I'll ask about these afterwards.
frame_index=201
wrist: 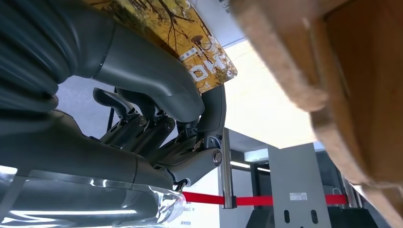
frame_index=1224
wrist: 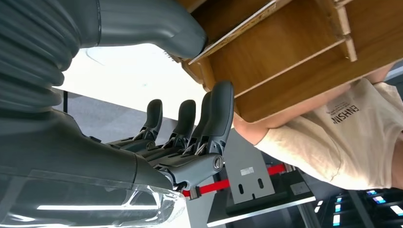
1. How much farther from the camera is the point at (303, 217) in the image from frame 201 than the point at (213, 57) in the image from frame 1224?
59.9 cm
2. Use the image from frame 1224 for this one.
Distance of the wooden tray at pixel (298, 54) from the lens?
about 15.1 cm
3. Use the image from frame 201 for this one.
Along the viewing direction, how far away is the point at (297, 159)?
about 88.7 cm
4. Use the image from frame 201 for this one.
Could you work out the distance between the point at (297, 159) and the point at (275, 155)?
about 9.7 cm
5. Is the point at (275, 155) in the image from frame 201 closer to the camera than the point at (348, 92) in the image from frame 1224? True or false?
false
